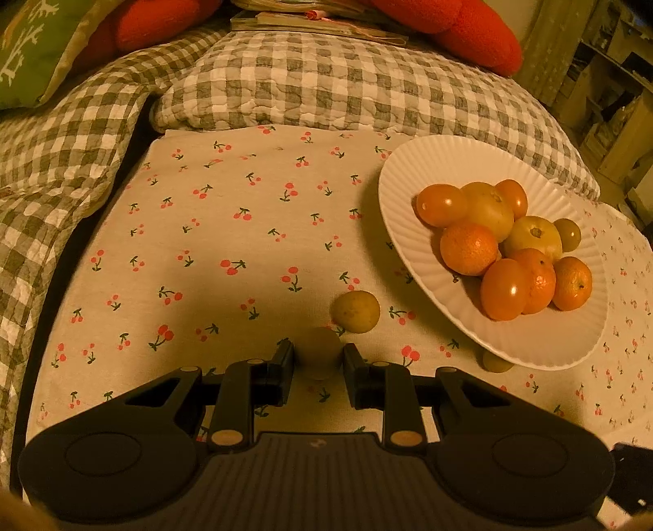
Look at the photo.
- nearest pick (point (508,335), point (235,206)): Point (508,335)
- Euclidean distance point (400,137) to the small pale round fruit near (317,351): 0.229 meters
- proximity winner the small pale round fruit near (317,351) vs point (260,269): The small pale round fruit near (317,351)
